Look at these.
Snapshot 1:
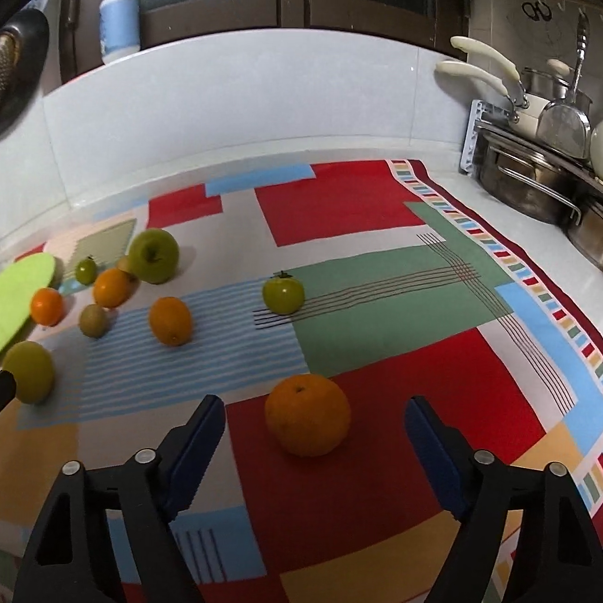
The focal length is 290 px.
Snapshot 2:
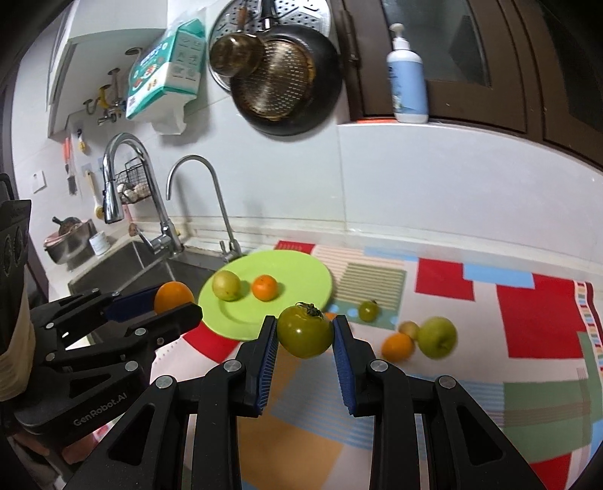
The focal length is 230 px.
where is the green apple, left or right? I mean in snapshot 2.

right

